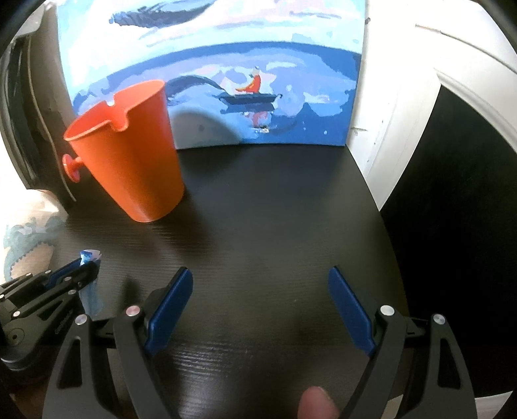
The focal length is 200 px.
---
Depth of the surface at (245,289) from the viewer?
approx. 184 mm
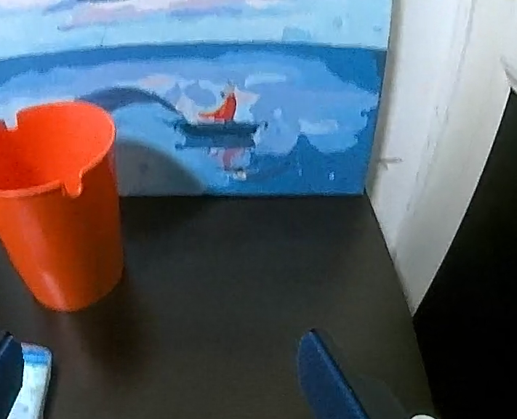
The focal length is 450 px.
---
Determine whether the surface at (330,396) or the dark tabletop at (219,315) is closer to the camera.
the surface at (330,396)
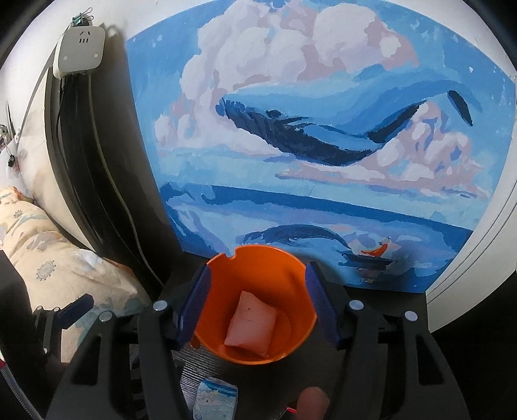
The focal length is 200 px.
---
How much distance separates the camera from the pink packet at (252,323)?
approx. 228 mm
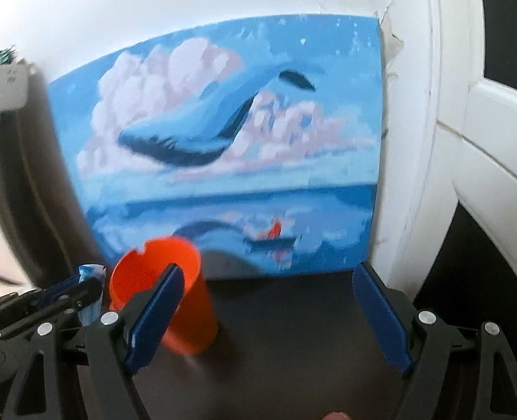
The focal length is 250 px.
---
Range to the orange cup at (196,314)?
approx. 285 mm
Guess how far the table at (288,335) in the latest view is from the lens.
approx. 343 mm
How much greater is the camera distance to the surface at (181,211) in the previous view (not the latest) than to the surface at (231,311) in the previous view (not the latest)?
approx. 51 mm
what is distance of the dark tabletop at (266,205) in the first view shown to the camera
approx. 247 mm
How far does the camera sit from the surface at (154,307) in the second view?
approx. 369 mm
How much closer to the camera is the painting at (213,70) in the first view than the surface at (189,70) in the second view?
165 mm
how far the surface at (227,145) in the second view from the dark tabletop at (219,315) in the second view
approx. 170 mm
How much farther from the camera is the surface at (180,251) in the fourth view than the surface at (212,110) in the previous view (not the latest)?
145 mm
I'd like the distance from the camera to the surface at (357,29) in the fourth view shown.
approx. 230 mm
